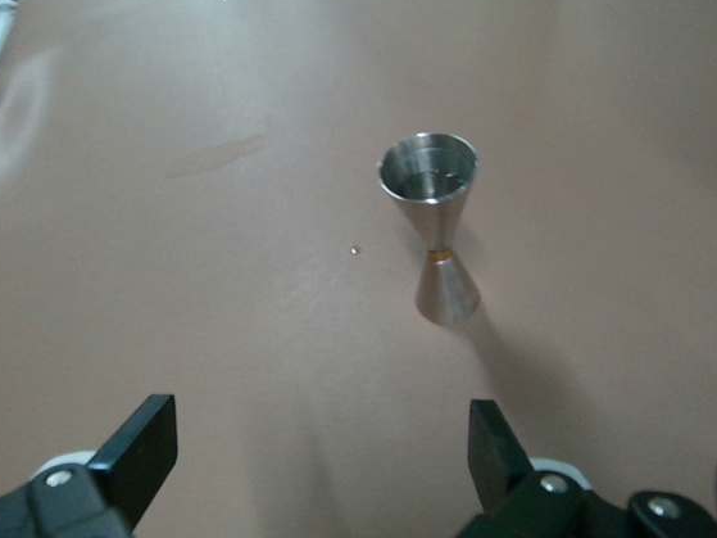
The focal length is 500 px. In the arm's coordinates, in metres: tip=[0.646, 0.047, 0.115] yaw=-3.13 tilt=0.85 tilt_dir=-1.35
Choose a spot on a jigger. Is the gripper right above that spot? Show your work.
Jigger: pixel (434, 224)
Going straight down, the gripper lands at: (393, 512)
Error right in the picture ≈ 0.046 m
Error up in the picture ≈ 0.102 m
Picture right, in the arm's axes = (cos(yaw), sin(yaw)) = (cos(-3.13), sin(-3.13)) = (-1.000, -0.012)
Picture up, in the arm's axes = (-sin(yaw), cos(yaw)) = (0.012, -1.000)
Move = error right · picture right + error up · picture up = 0.046 · (-1.000, -0.012) + 0.102 · (0.012, -1.000) = (-0.045, -0.103) m
New position = tip + move = (0.646, 0.047) + (-0.045, -0.103) = (0.601, -0.056) m
Distance to move = √((-0.045)² + (-0.103)²) = 0.112 m
Lined up (within 0.02 m)? 0.112 ≥ 0.02, so no
